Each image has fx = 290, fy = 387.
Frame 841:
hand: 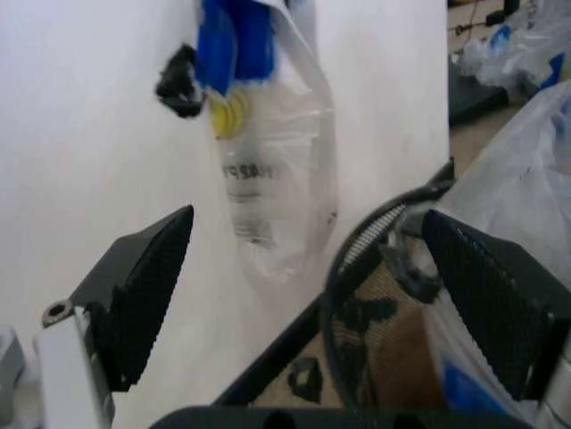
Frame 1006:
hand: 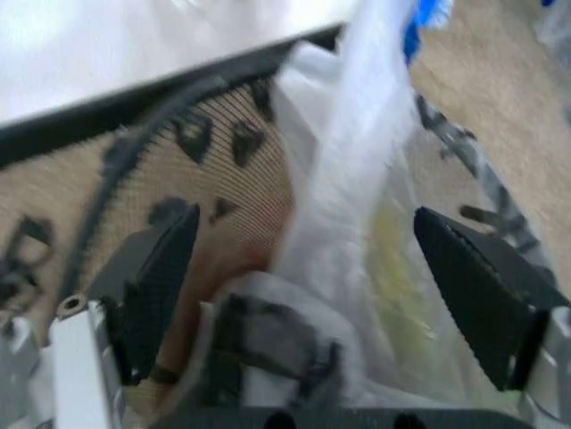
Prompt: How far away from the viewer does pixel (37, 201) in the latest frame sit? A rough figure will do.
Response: 38 cm

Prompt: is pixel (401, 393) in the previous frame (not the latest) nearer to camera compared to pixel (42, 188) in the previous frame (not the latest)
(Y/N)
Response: N

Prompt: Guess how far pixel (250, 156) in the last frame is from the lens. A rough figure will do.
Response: 46 cm

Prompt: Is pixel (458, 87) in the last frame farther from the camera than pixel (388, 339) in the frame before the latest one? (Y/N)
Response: Y

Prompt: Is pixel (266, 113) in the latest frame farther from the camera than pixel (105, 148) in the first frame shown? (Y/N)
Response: Y

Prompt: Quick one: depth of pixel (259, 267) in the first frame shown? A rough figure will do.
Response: 41 cm

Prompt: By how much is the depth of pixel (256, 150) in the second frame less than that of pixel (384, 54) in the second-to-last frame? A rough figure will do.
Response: 7 cm

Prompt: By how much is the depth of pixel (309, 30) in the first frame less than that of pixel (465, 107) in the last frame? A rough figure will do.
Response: 14 cm

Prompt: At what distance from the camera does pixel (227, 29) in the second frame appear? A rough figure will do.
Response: 42 cm

